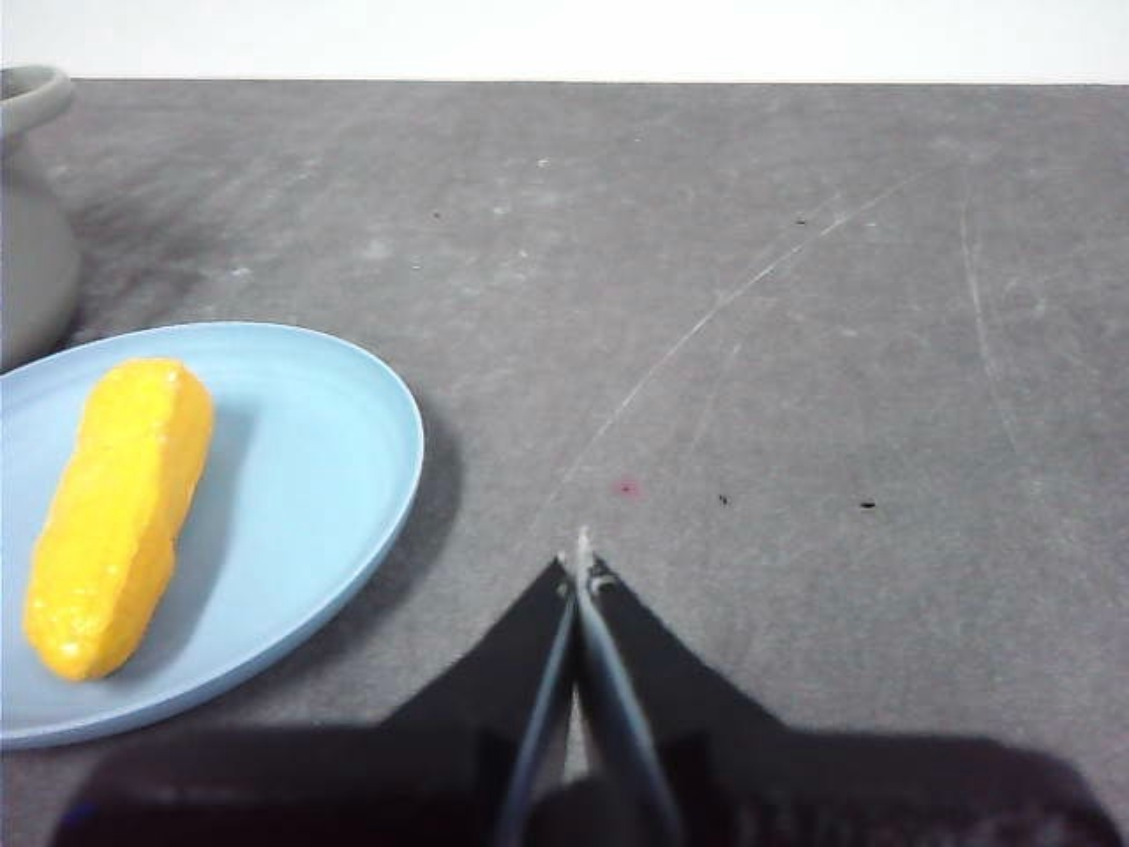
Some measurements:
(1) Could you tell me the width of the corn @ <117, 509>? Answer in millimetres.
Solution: 39
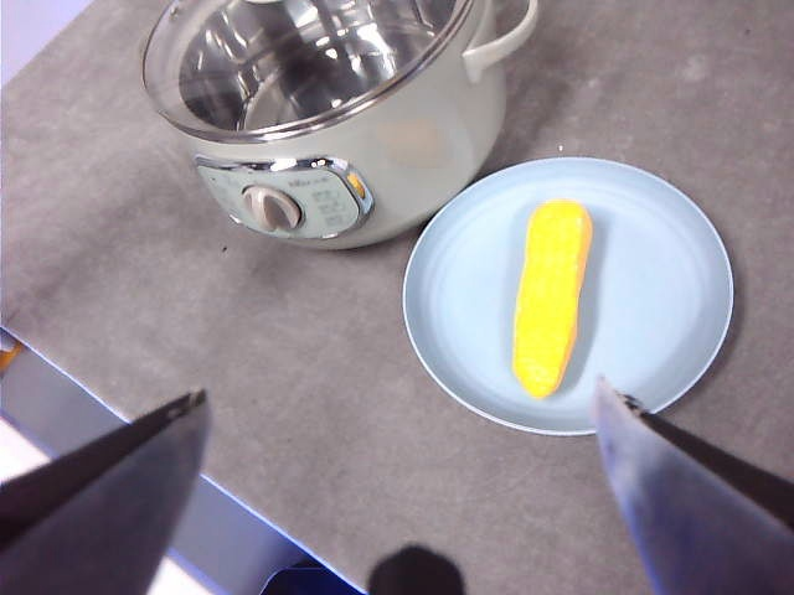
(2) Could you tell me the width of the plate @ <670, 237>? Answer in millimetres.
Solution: 197
